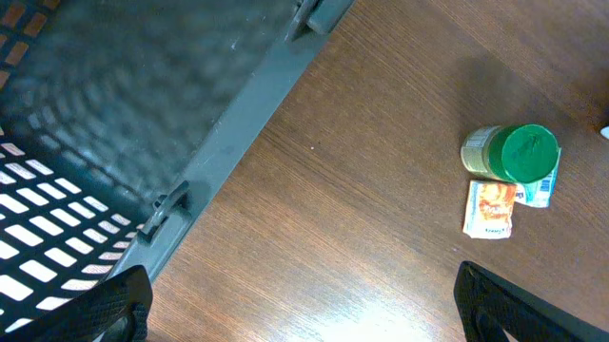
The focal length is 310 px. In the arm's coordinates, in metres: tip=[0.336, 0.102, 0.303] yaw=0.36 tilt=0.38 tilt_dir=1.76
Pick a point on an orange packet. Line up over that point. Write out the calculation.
Orange packet: at (491, 198)
Where the gripper would land: (288, 178)
Gap right in the image ~ 0.264 m
Gap up in the image ~ -0.022 m
Image right, in the arm's axes = (cos(yaw), sin(yaw)) = (cos(0.36), sin(0.36)) = (0.936, 0.352)
Image up, in the arm's axes = (-sin(yaw), cos(yaw)) = (-0.352, 0.936)
Move = gap right * image right + gap up * image up = 0.264 * (0.936, 0.352) + (-0.022) * (-0.352, 0.936) = (0.255, 0.072) m
Target = tip + move = (0.336, 0.102) + (0.255, 0.072) = (0.591, 0.174) m
Length of the move = sqrt(0.255**2 + 0.072**2) = 0.265 m
Lined up before the move (within 0.02 m)? 0.265 >= 0.02, so no
